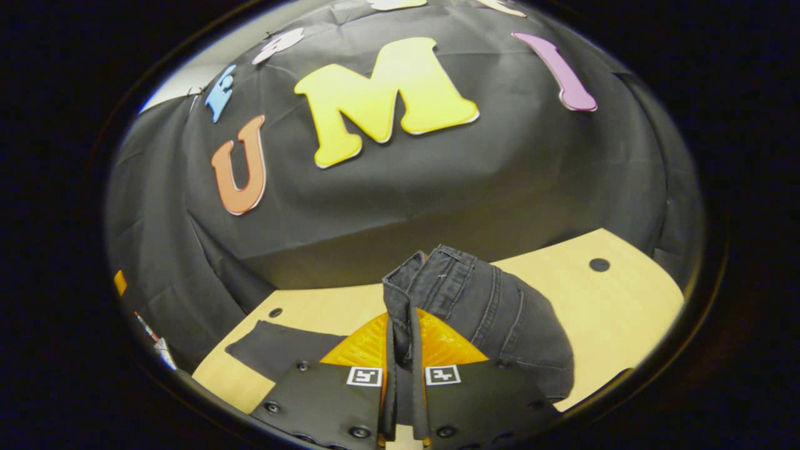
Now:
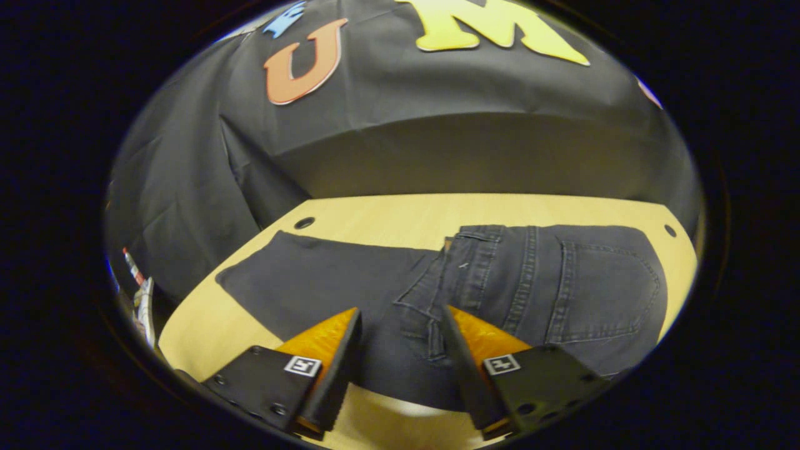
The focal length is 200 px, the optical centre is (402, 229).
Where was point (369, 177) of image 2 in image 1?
[313, 276]
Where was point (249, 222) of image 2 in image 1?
[234, 306]
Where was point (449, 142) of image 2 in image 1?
[358, 250]
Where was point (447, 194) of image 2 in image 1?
[372, 283]
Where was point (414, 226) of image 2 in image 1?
[345, 317]
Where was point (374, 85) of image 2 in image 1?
[295, 210]
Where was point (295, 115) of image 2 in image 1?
[247, 227]
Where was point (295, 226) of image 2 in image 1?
[269, 315]
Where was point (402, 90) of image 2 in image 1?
[315, 214]
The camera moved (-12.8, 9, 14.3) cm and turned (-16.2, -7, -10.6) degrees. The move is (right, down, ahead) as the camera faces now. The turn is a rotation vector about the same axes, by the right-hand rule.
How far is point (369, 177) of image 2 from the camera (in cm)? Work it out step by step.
In image 1: (313, 276)
Lens distortion: too large to triangulate
Depth ≈ 43.9 cm
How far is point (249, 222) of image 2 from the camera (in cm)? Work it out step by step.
In image 1: (234, 306)
Lens distortion: too large to triangulate
Depth ≈ 56.7 cm
